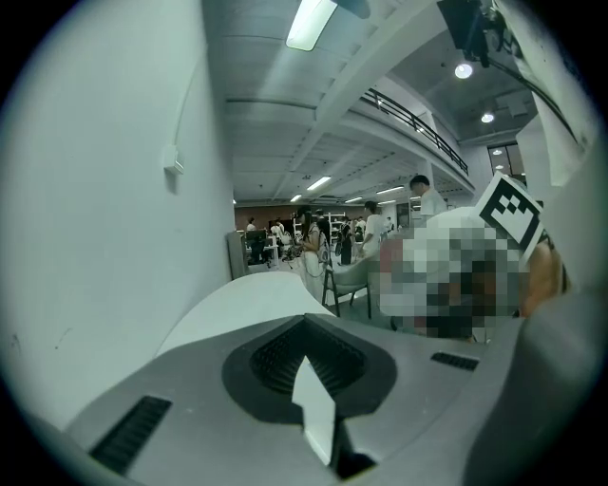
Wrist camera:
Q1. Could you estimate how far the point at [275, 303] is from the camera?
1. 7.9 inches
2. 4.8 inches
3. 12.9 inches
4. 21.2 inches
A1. 4

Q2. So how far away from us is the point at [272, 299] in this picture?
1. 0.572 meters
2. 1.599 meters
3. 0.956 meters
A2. 1

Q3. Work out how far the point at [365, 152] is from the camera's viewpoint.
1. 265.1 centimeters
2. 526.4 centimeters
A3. 1

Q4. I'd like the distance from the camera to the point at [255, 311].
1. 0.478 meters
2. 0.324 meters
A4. 1

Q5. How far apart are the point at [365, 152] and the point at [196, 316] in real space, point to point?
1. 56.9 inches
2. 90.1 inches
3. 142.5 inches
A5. 3

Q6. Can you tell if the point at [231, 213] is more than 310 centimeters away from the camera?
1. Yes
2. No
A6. 2

